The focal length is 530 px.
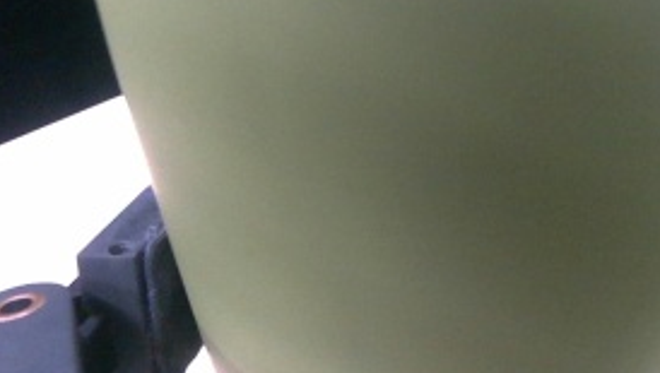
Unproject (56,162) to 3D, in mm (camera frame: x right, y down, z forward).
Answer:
(-206, -19, 413)

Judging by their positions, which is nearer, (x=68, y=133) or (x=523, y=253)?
(x=523, y=253)

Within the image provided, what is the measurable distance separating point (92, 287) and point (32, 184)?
367mm

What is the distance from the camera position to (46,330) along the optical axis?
6.4 centimetres

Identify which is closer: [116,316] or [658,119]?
[658,119]

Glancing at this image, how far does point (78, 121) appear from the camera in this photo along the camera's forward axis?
0.461 meters

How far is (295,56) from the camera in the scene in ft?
0.134

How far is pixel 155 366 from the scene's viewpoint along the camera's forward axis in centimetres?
7.7

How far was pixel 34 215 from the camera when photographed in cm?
36.4

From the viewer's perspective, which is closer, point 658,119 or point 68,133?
point 658,119

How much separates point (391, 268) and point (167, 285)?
4.0cm

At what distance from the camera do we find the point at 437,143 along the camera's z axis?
0.138ft

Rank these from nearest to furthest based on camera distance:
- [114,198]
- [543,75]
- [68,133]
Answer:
[543,75], [114,198], [68,133]

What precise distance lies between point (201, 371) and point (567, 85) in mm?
265

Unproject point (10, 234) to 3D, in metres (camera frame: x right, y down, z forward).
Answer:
(-0.200, 0.030, 0.348)

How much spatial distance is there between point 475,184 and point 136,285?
48 millimetres

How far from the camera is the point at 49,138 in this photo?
0.439m

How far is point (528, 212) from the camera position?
0.045 meters

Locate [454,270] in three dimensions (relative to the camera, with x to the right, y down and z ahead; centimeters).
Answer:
(1.2, 0.8, 5.0)

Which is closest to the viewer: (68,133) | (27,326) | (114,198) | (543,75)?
(543,75)

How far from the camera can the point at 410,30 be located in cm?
3.7

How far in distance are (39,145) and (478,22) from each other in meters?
0.462
